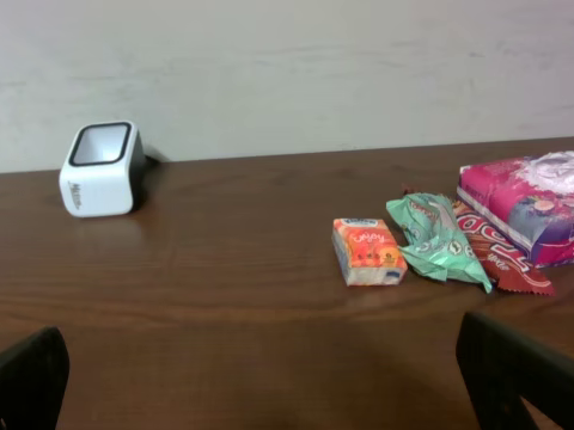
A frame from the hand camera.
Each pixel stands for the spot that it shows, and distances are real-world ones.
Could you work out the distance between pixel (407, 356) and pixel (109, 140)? Just about 425 mm.
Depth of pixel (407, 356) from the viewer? 294 mm.
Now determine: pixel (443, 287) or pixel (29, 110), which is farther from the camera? Pixel (29, 110) is the more distant one.
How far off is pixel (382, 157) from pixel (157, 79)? Roughly 350 mm in a straight line.
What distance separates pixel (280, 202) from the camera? About 491 mm.
